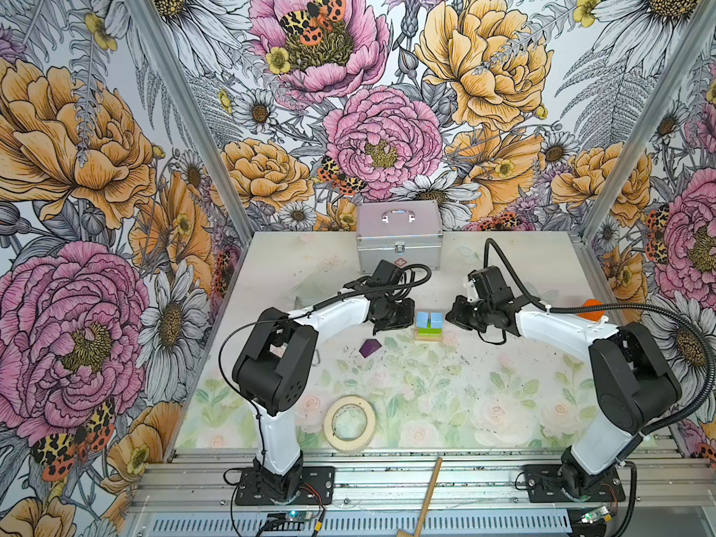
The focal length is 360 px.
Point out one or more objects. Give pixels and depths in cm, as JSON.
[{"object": "masking tape roll", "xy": [342, 445], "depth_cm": 78.3}, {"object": "purple wood block", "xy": [371, 345], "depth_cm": 95.1}]
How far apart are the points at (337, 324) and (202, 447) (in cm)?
50.4
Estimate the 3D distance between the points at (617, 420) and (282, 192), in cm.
103.9
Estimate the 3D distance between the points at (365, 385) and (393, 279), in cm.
29.9
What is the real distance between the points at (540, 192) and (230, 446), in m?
1.109
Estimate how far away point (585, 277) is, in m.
1.125
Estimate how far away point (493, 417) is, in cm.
84.5
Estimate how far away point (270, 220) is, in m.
1.218
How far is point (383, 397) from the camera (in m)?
0.877
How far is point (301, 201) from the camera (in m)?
1.161
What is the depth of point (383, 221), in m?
1.049
